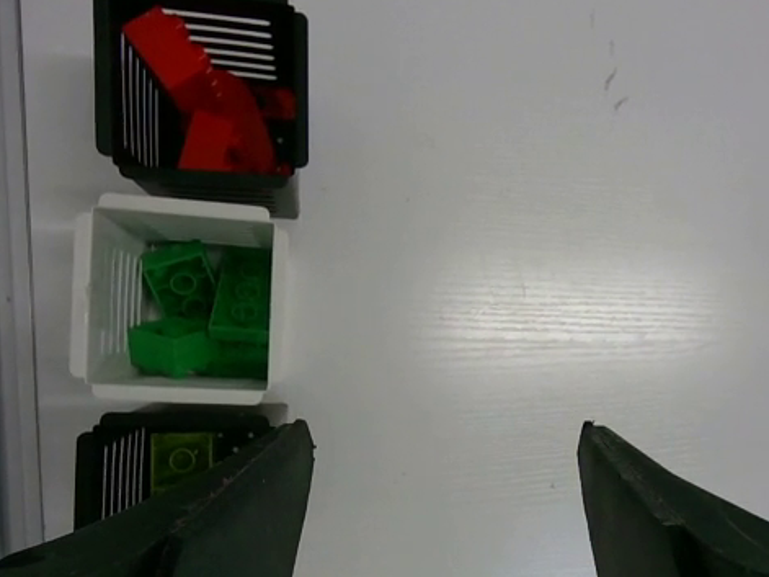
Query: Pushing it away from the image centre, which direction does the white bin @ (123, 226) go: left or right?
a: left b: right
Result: a
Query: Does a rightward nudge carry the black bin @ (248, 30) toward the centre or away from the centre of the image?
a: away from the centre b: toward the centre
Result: b
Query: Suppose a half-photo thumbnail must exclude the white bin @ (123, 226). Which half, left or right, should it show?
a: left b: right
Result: b
